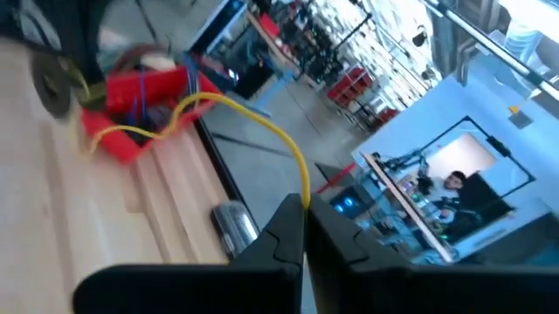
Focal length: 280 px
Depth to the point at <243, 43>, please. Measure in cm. roughly 359.4 centimeters
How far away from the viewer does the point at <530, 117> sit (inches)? roughly 130.0 inches
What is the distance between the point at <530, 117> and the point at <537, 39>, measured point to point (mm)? roughly 898 millimeters
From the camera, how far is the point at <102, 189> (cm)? roughly 39.0 centimeters
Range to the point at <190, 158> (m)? roughly 0.590 meters
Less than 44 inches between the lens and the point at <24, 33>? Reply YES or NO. YES
